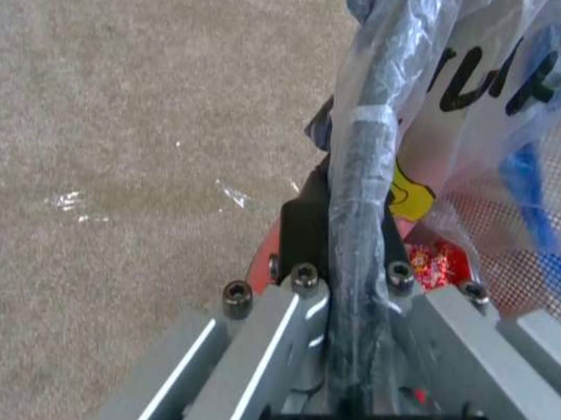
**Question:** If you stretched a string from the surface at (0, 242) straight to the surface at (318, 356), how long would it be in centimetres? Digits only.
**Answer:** 44.5

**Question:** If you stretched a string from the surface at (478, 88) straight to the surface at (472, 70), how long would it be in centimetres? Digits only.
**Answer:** 0.8

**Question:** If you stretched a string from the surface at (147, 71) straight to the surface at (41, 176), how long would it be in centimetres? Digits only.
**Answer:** 18.3

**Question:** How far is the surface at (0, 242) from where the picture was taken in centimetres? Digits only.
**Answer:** 39.9

